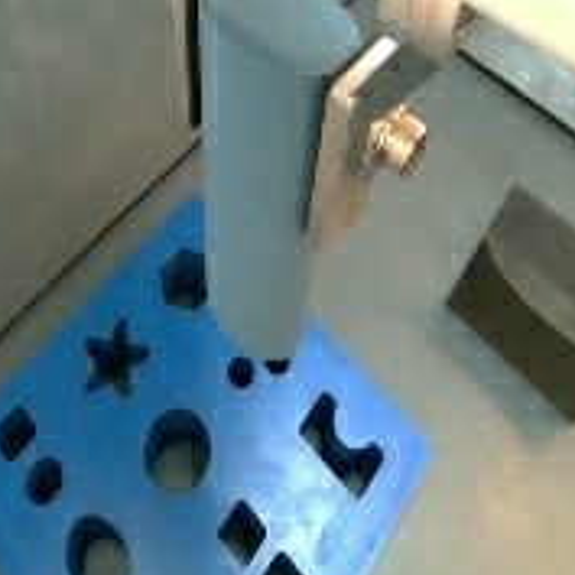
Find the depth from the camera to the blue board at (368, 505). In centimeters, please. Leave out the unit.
33
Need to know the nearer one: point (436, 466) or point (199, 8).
point (199, 8)
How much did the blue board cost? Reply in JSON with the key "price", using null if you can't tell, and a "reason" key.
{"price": null, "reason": "The photo doesn't show what the board cost."}
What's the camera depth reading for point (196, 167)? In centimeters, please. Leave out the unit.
49
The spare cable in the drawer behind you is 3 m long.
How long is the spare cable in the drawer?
The spare cable is 3 m long.
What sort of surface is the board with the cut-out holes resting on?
A smooth, plain greyish surface
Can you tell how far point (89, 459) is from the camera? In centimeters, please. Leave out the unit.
32
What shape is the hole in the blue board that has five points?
It is shaped like a star.
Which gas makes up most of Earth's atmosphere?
Nitrogen
